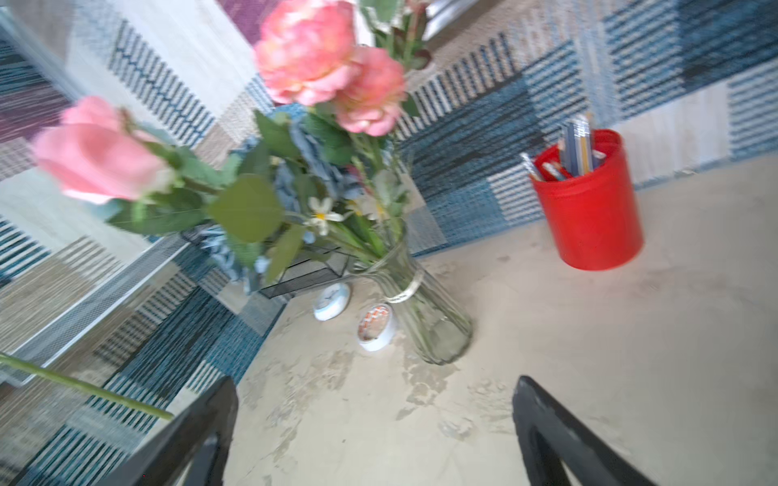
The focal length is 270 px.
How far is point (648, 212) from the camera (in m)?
0.419
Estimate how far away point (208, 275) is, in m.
0.836
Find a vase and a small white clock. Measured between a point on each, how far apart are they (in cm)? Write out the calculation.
Vase: at (424, 319), depth ≈ 39.0 cm
Small white clock: at (331, 300), depth ≈ 71.9 cm
Gap in the image plane ≈ 20.1 cm
Depth gap = 71.9 - 39.0 = 32.9 cm
Total distance = √(gap in the image plane² + depth gap²) = √(20.1² + 32.9²) = 38.6 cm
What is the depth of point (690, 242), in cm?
35.4
